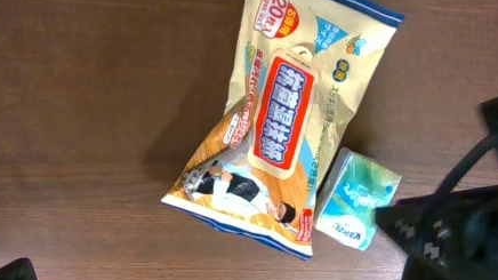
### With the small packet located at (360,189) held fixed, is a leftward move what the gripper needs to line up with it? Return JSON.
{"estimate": false}

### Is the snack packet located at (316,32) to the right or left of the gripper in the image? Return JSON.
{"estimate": "right"}

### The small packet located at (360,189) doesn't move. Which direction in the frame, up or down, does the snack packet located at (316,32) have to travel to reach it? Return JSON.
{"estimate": "down"}

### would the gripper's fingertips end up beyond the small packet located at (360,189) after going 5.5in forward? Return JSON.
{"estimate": false}

